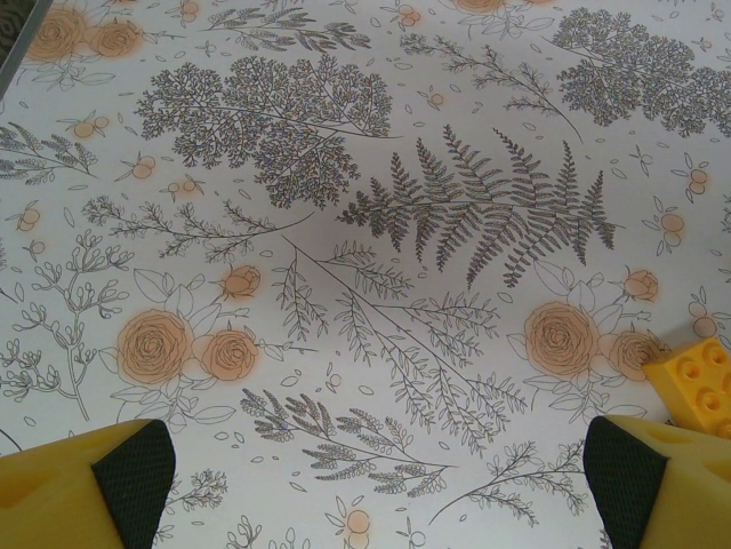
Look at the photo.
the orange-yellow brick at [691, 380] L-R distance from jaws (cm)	15.2 to the right
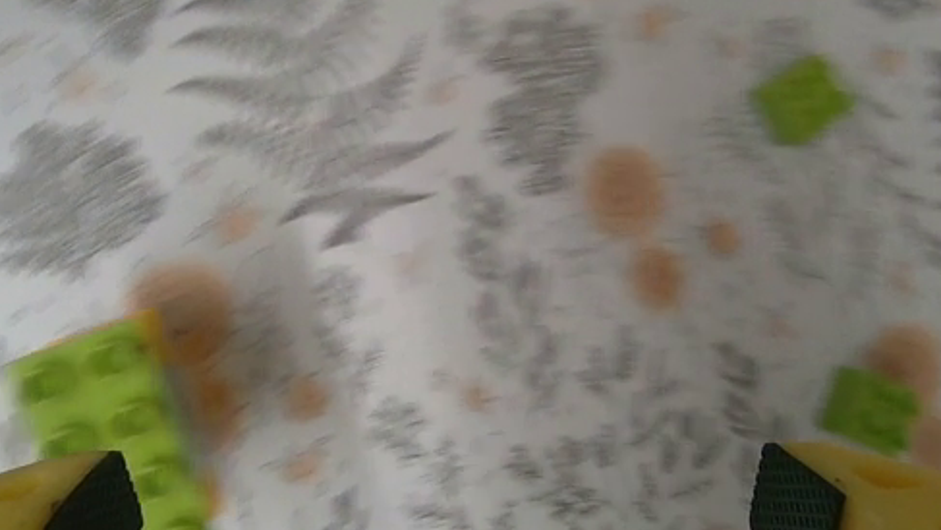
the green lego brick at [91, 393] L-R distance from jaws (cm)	8.6 to the left
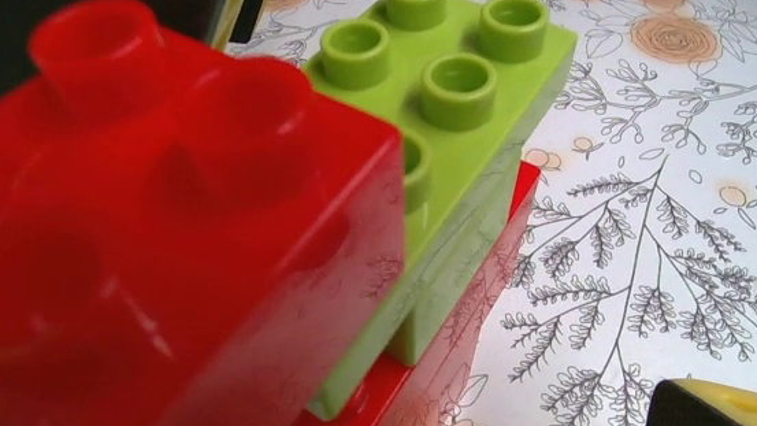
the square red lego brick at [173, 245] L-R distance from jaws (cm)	1.6 to the left
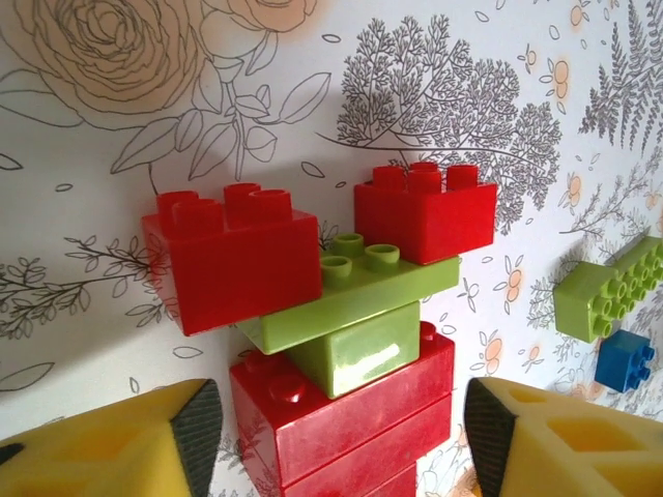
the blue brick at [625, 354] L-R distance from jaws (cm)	19.2 to the right
